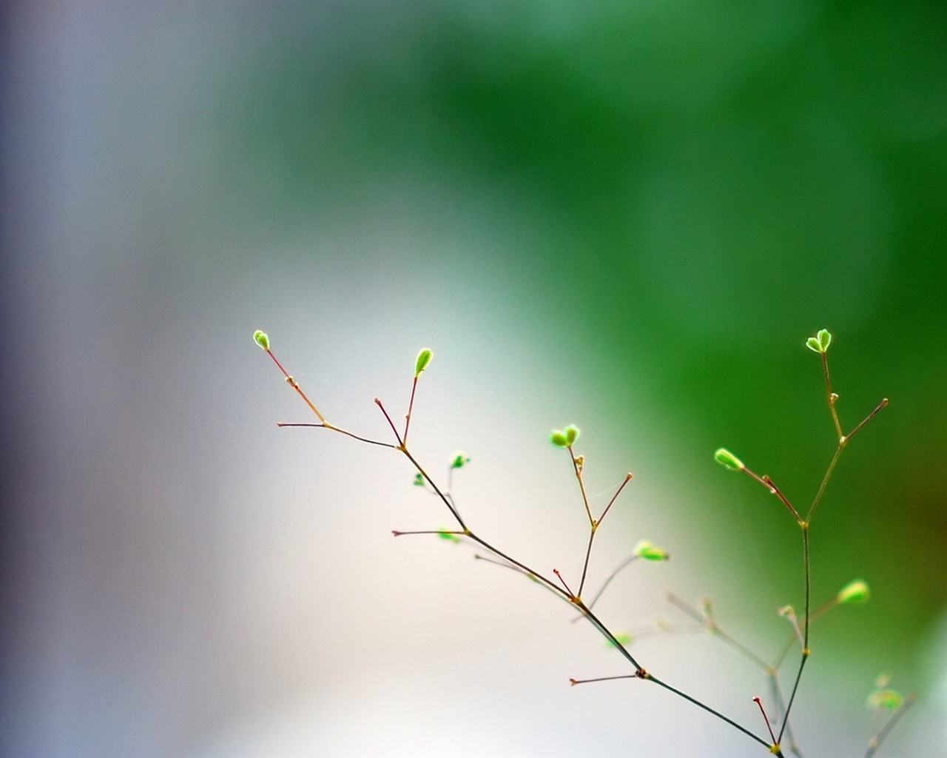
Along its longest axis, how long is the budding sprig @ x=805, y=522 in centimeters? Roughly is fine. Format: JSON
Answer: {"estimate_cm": 7}
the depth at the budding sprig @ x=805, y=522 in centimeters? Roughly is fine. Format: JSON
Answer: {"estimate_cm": 13}
